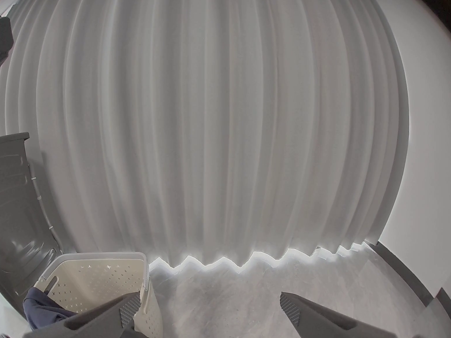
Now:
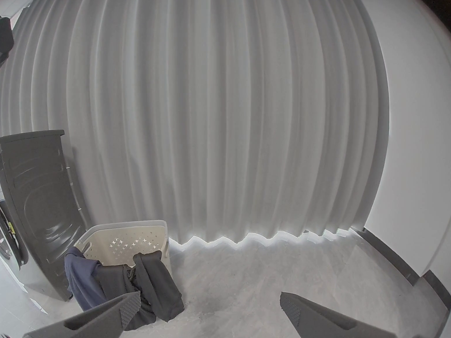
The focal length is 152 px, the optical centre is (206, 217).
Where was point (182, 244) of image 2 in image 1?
[175, 268]
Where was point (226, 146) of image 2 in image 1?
[229, 147]
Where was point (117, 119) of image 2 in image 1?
[91, 115]
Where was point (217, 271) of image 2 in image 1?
[217, 305]
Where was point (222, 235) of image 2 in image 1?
[222, 256]
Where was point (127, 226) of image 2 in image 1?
[98, 258]
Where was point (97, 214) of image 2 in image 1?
[74, 228]
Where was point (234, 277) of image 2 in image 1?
[237, 314]
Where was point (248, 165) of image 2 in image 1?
[258, 173]
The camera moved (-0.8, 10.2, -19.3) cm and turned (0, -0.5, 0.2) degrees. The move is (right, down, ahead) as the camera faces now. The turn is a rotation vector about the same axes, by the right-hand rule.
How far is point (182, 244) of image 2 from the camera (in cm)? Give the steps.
In image 1: (175, 268)
Lens distortion: small
With the camera's turn undone = (175, 268) rotated by (0, 0.5, -0.2) degrees = (177, 268)
Shift in y = 268 - 244 = 24 px
Pixels from centre = 268 - 217 = 51 px
Depth = (focal length * move down - pixels from centre * move ahead) / shift = (152 * 10.2 - 51 * (-19.3)) / 24 = (1550.4 - (-984.3)) / 24 = 2534.7 / 24 = 105.6 cm
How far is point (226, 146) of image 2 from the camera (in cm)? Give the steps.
In image 1: (229, 147)
Lens distortion: too large to triangulate
Depth ≈ 78.6 cm
